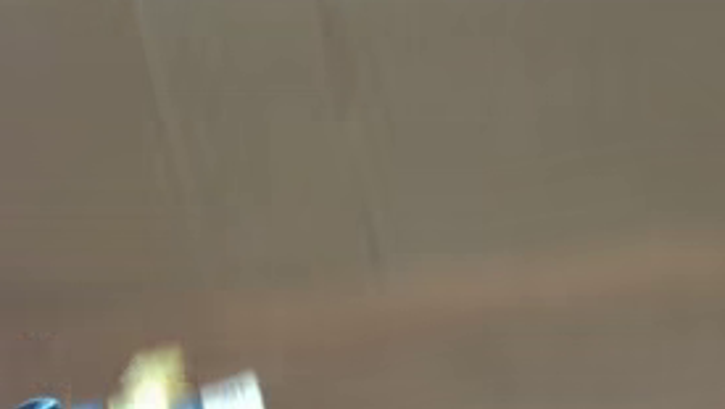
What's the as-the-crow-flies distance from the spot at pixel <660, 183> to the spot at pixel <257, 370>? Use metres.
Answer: 0.308
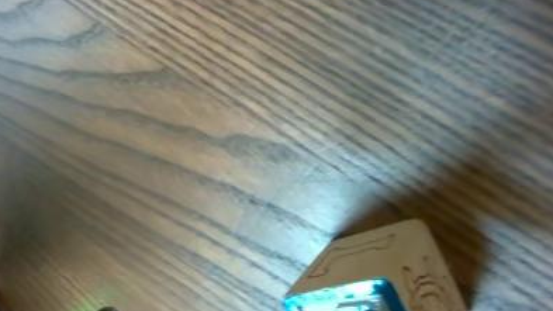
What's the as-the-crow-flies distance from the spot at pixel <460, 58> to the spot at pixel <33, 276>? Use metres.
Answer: 0.228
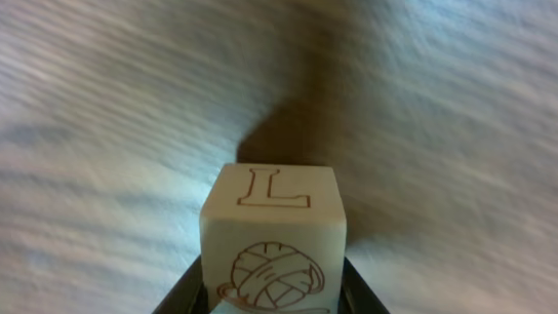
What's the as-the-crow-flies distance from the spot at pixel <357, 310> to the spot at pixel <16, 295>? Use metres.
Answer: 0.150
